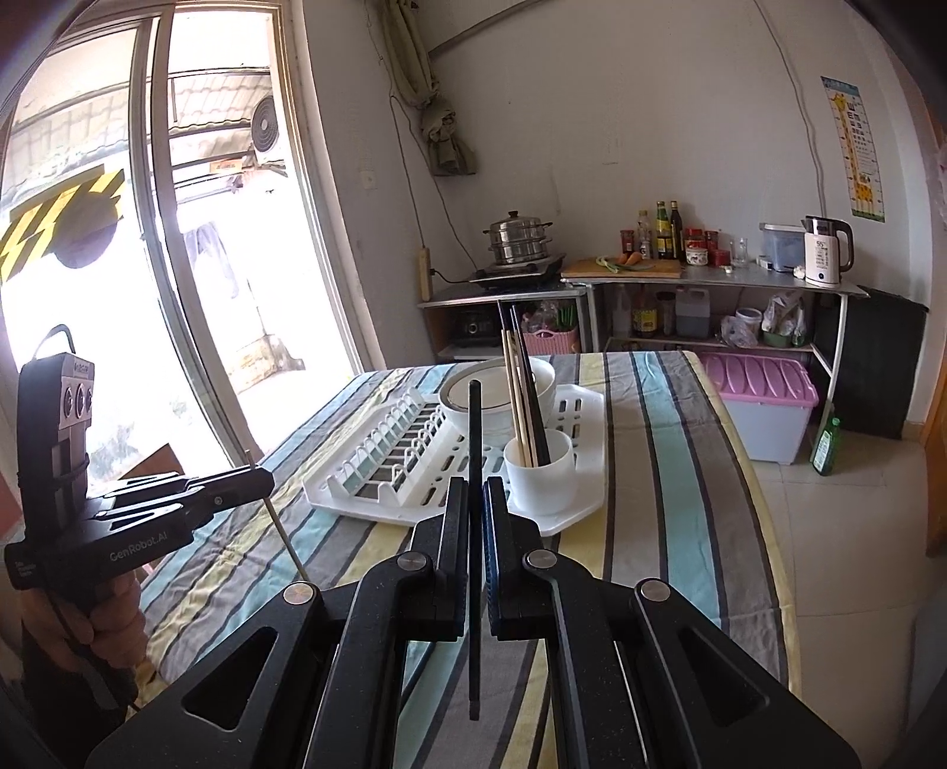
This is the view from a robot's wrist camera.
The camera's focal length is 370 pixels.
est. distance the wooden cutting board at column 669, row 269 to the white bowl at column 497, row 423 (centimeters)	104.8
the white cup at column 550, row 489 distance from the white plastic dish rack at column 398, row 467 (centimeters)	22.1
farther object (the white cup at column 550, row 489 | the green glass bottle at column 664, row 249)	green glass bottle
